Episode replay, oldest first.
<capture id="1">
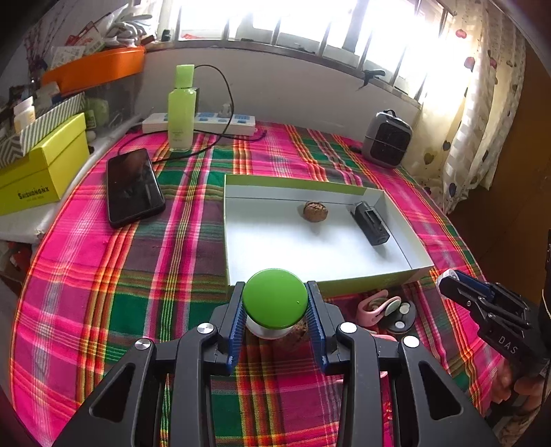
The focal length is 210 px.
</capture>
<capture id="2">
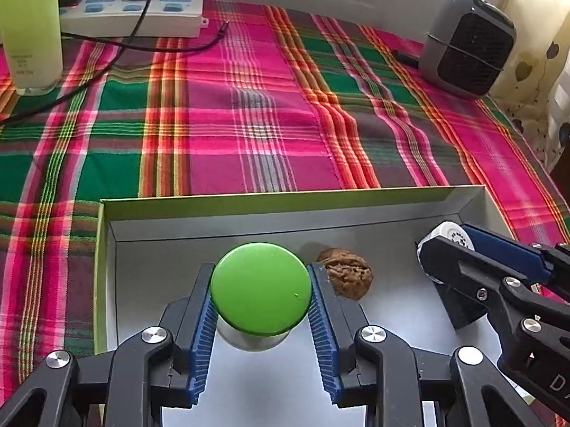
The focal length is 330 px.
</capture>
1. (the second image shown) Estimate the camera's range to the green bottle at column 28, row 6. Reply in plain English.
The camera's distance to the green bottle at column 28, row 6 comes out to 15.0 centimeters.
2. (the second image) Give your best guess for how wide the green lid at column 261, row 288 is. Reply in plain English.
The width across the green lid at column 261, row 288 works out to 3.3 centimeters.
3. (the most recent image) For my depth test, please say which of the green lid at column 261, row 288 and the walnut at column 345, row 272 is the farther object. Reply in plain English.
Measured from the camera, the farther of the green lid at column 261, row 288 and the walnut at column 345, row 272 is the walnut.
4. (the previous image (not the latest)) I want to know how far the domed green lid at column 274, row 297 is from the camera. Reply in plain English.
The domed green lid at column 274, row 297 lies at roughly 10.0 centimeters from the camera.
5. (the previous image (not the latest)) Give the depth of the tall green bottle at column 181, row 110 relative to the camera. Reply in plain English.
The tall green bottle at column 181, row 110 lies at roughly 27.0 centimeters from the camera.
